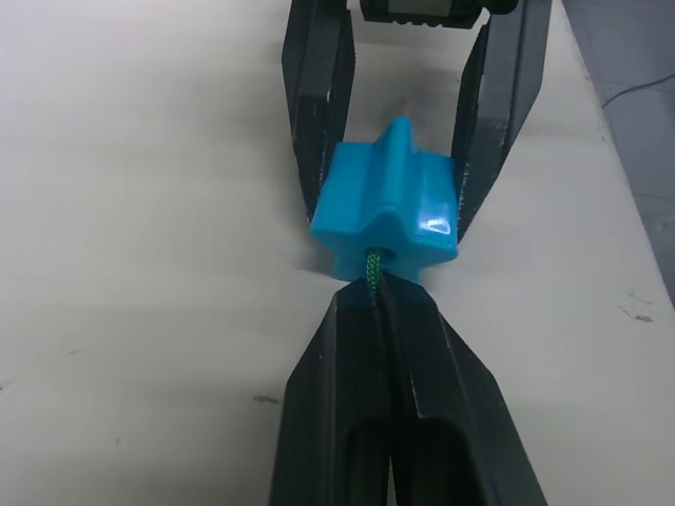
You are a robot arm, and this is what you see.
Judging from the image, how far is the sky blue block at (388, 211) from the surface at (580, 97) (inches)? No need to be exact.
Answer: It's about 5 inches.
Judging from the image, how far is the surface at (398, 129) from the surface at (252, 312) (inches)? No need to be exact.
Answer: It's about 2 inches.
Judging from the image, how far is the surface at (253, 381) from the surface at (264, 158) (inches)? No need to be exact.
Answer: It's about 3 inches.
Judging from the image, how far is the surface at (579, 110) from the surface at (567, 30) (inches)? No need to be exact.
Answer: It's about 2 inches.
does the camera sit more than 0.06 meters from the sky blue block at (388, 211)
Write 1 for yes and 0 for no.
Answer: 1
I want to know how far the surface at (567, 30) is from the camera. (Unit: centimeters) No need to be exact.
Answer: Depth: 17 centimeters.
